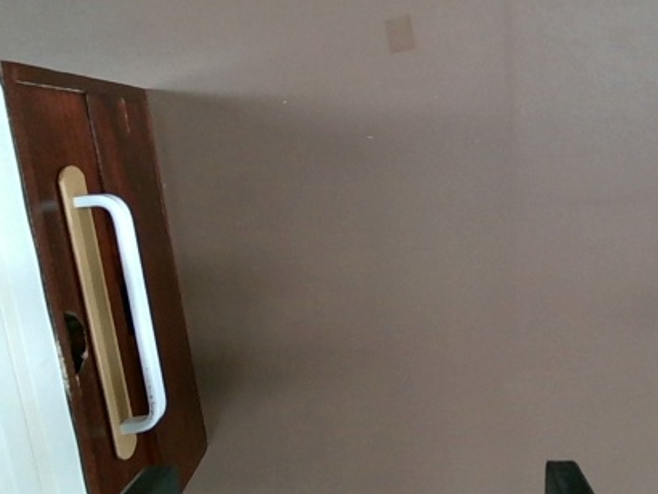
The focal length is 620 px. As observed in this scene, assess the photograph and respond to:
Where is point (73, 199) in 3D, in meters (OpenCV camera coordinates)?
(-0.167, -0.031, 0.431)

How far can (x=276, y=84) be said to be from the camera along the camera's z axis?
0.55 metres

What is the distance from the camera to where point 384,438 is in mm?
611

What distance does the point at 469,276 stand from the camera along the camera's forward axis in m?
0.57

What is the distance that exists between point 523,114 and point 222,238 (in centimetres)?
29.5

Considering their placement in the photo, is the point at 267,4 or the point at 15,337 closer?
the point at 15,337

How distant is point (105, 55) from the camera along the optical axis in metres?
0.57

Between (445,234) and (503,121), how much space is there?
0.11 m

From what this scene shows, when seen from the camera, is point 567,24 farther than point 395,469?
No

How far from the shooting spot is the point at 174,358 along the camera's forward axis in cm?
56.2

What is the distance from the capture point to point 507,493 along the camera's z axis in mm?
609

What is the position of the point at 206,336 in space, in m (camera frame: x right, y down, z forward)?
(-0.115, 0.085, 0.609)

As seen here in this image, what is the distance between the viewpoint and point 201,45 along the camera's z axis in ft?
1.82

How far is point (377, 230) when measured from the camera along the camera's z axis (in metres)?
0.57

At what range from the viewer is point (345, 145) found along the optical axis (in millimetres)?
558

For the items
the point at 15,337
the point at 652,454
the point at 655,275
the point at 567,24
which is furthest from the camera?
the point at 652,454

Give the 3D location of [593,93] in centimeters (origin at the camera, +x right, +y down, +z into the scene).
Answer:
(23.2, -13.5, 52.3)

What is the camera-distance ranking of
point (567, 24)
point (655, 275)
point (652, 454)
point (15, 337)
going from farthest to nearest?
point (652, 454)
point (655, 275)
point (567, 24)
point (15, 337)

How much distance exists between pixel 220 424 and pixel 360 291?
0.637 ft

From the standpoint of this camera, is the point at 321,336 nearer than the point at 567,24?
No

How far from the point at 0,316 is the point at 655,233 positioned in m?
0.51

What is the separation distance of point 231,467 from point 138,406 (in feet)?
0.62

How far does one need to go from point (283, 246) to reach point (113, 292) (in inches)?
6.62
